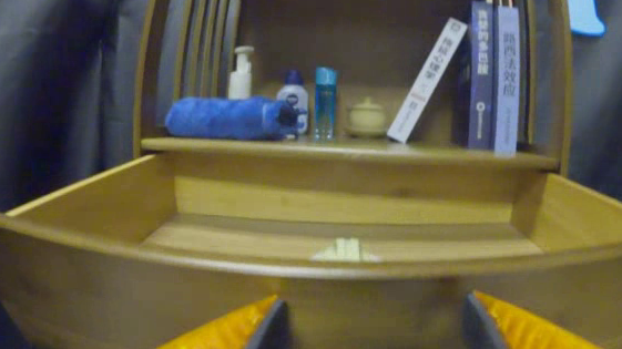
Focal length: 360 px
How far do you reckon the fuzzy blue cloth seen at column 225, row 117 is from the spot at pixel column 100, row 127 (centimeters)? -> 52.8 centimeters
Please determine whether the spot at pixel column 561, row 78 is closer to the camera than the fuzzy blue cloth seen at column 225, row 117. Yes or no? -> yes
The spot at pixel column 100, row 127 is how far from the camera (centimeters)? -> 79.0 centimeters
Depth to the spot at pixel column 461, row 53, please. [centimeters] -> 55.5 centimeters
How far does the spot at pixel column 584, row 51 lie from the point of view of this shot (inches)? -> 27.2 inches
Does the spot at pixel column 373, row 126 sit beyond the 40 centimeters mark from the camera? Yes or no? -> yes
